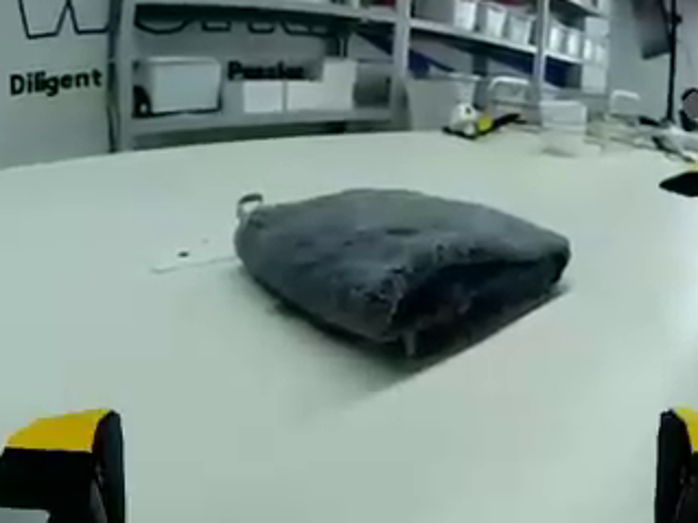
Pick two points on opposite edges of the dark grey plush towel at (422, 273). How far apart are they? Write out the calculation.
Actual size ≈ 22.3 cm
Edge pixels: (235, 236), (541, 297)
Apparent size = √((541 - 235)² + (297 - 236)²) = 312 px
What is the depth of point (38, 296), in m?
0.266
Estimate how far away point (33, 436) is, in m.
0.078
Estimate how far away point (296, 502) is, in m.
0.149
